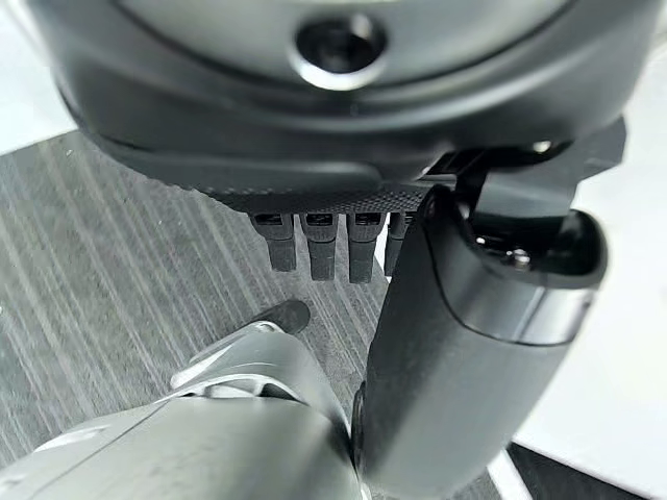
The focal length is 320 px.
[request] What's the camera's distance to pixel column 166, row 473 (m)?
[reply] I'd say 0.064 meters.
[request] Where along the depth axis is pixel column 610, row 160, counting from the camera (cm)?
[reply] I'd estimate 6.1 centimeters.
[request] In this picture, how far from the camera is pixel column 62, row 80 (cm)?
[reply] The depth is 4.8 centimeters.
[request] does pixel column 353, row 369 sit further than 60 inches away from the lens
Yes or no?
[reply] no
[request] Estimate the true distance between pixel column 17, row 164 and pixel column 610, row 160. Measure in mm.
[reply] Around 812 millimeters.
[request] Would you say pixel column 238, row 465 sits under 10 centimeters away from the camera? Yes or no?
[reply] yes
